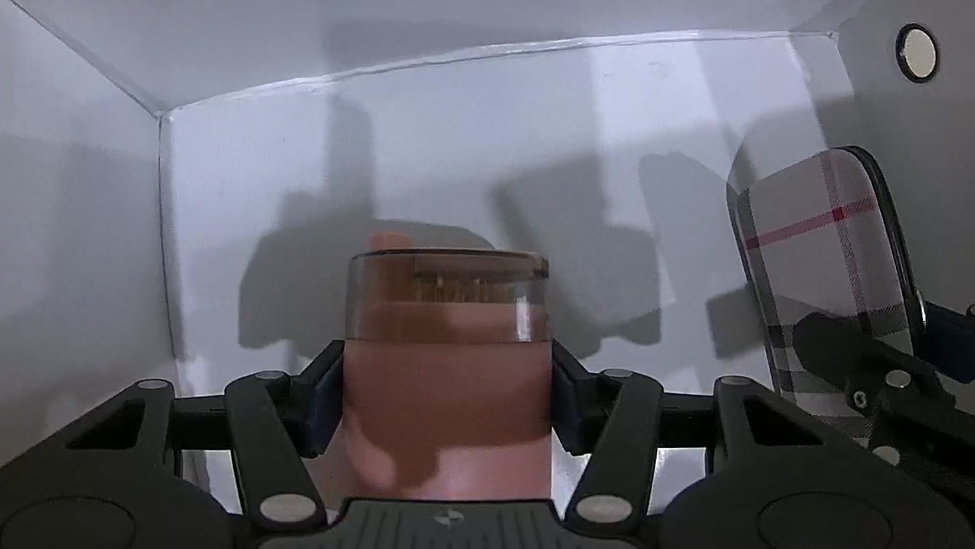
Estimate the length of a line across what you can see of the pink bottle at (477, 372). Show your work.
Physical size ≈ 4.6 cm
Edges: (345, 372), (550, 373)
Size in pixels = √((550 - 345)² + (373 - 372)²) = 205 px
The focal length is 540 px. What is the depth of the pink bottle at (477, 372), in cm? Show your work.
Depth = focal length · physical size / size in pixels = 540 · 4.6 / 205 = 12.1 cm
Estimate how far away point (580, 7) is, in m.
0.17
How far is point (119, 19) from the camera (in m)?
0.13
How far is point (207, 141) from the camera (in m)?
0.17
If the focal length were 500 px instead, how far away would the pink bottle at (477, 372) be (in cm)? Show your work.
Depth = focal length · physical size / size in pixels = 500 · 4.6 / 205 = 11.2 cm
